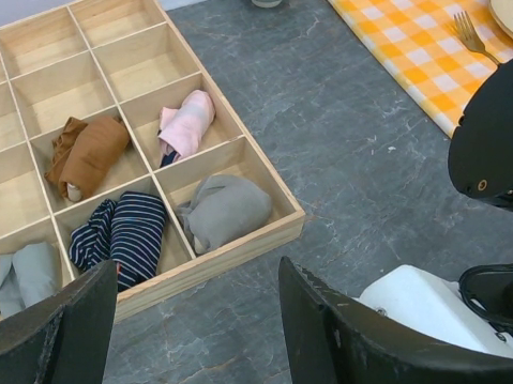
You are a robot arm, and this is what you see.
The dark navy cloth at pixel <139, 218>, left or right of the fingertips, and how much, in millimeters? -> Roughly 59 millimeters left.
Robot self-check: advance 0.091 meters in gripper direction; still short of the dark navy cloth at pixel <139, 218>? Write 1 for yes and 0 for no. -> 1
